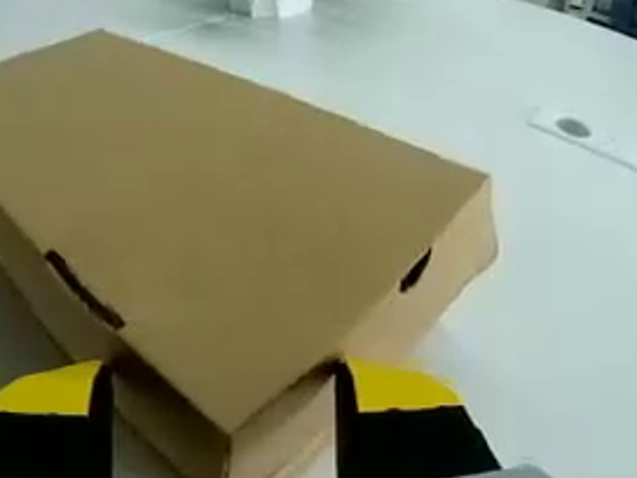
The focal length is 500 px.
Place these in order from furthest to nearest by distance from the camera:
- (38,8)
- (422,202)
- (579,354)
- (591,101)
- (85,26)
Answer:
(38,8)
(85,26)
(591,101)
(579,354)
(422,202)

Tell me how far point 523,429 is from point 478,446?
15.6 cm

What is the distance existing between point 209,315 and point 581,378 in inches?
8.30

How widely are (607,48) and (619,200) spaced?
527 mm

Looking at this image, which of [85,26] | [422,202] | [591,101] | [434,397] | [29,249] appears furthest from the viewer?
[85,26]

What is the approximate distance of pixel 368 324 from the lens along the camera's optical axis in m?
0.129

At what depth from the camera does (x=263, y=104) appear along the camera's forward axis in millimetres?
213

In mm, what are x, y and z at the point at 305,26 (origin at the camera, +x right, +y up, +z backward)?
(-11, 288, -634)

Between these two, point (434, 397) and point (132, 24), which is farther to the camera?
point (132, 24)

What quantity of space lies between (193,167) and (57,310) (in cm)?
7.0

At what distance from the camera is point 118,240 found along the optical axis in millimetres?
139

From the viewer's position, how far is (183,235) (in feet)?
0.471

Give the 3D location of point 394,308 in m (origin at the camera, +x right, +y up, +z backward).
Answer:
(0.022, -0.020, -0.140)

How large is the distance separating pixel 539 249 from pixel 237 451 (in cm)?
26.8

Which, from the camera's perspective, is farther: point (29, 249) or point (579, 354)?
point (579, 354)

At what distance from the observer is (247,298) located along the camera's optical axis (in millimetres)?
127

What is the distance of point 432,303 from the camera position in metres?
0.170

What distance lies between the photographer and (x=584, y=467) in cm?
19.2

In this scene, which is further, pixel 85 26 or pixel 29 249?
pixel 85 26

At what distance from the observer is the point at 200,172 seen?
0.169m

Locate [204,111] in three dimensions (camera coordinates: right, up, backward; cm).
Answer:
(-4.9, 5.5, -20.5)

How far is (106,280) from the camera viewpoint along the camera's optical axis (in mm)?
125

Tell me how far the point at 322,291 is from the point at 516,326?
17.3 centimetres
